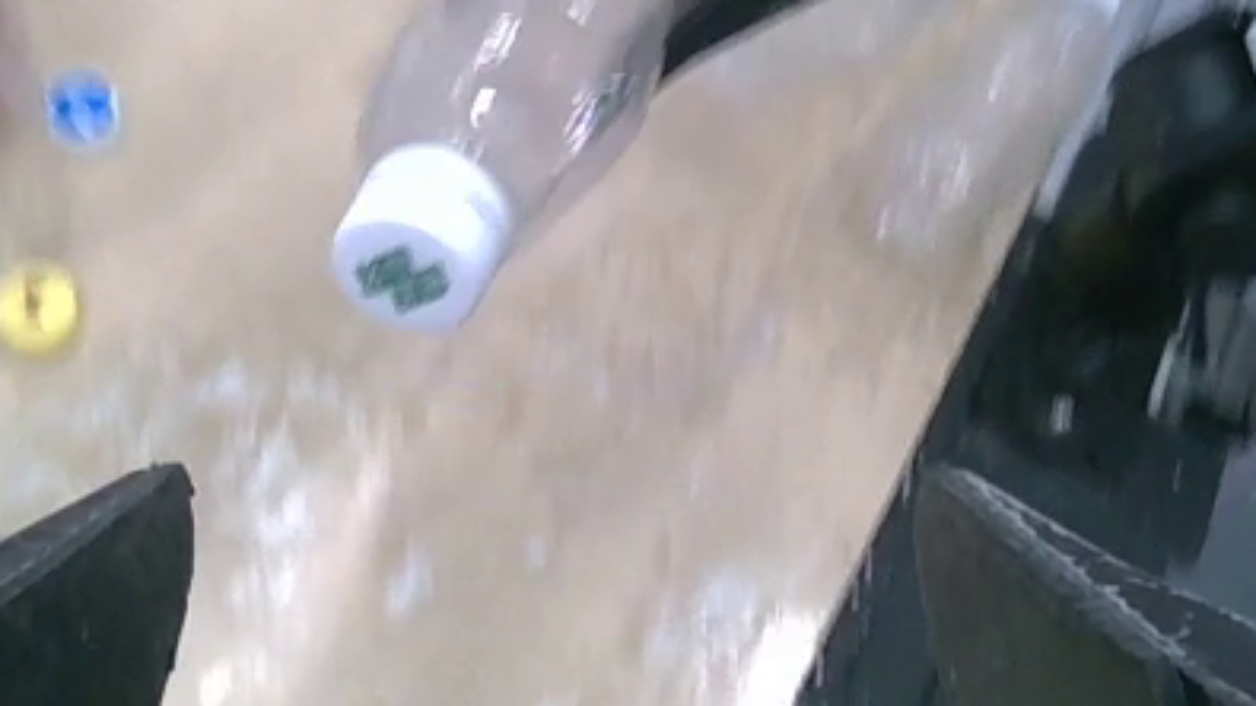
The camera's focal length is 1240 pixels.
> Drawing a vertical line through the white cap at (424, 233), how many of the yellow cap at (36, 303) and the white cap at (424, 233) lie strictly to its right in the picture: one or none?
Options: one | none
none
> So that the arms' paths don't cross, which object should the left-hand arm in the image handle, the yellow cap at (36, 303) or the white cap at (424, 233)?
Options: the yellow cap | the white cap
the yellow cap
